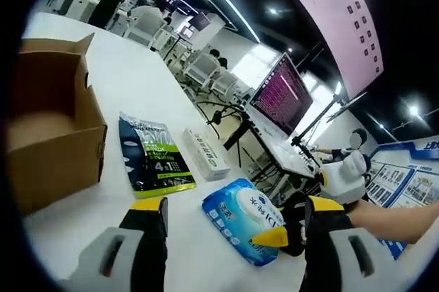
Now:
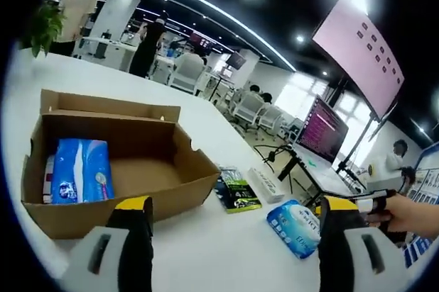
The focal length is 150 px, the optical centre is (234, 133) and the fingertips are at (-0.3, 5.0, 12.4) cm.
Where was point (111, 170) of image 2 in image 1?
out of view
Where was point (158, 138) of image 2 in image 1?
[58, 79]
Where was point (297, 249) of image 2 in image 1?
[250, 254]
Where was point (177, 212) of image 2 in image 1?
[64, 193]
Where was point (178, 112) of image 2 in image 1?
[90, 42]
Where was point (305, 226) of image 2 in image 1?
[260, 223]
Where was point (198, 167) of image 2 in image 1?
[85, 115]
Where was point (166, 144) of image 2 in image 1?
[69, 90]
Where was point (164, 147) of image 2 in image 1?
[66, 92]
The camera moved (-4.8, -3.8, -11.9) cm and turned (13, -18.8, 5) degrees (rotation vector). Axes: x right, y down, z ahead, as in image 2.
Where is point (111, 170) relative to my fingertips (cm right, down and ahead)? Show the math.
Match in image 1: out of view, so can't triangulate
Depth ≈ 19.3 cm
Right of the camera ≈ -21.9 cm
Down from the camera ≈ 6.6 cm
From the fingertips = (right, down, depth) − fingertips = (-21.9, 6.6, 19.3) − (-0.3, 5.0, 12.4) = (-21.6, 1.6, 6.9) cm
Between the fingers? no
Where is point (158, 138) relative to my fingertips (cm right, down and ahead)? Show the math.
Match in image 1: (58, 79)
Lens distortion: too large to triangulate
Depth ≈ 28.6 cm
Right of the camera ≈ -16.0 cm
Down from the camera ≈ 1.1 cm
From the fingertips = (right, down, depth) − fingertips = (-16.0, 1.1, 28.6) − (-0.3, 5.0, 12.4) = (-15.7, -3.9, 16.2) cm
Between the fingers? no
